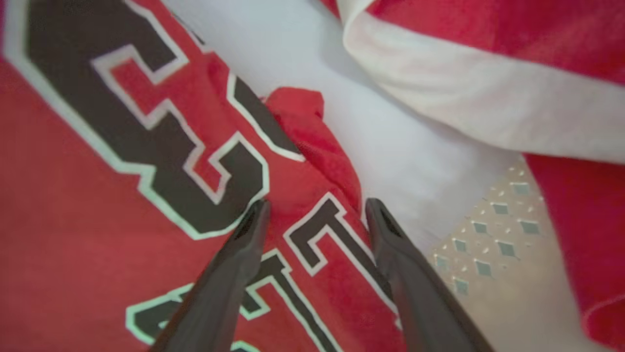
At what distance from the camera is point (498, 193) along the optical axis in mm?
108

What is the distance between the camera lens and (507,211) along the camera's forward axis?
100 mm

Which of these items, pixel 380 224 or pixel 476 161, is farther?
pixel 476 161

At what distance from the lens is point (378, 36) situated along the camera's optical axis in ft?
0.298

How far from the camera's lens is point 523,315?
77 millimetres

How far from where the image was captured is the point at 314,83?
108 millimetres

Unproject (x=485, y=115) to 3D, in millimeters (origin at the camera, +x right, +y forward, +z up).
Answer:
(67, 90, 28)

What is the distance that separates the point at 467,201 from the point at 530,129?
0.042 m

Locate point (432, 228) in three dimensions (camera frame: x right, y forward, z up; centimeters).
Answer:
(6.0, 11.9, -2.1)

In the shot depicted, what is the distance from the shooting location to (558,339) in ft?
0.218

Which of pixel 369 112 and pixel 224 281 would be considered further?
pixel 369 112

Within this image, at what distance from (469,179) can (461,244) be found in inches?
1.22

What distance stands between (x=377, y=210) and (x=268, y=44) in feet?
0.287

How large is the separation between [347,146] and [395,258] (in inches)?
2.35

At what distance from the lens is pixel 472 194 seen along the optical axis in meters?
0.113

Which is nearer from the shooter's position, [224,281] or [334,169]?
[224,281]

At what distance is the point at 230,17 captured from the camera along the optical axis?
0.104m

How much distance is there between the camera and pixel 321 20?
99mm

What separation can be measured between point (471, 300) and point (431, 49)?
100mm

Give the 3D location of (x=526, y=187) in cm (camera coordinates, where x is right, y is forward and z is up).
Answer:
(9.1, 9.8, 0.0)
